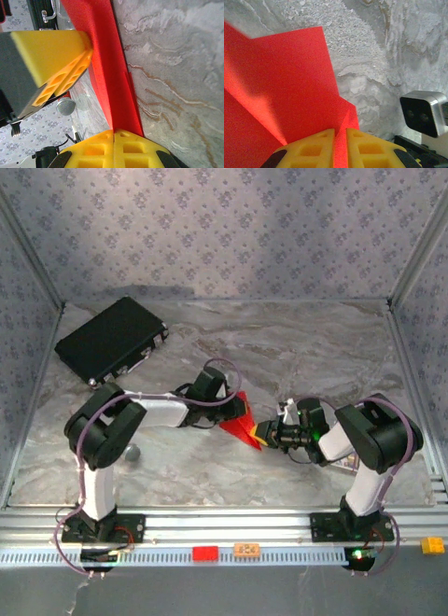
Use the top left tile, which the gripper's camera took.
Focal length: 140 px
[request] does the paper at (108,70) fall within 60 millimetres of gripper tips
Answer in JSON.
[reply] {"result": true}
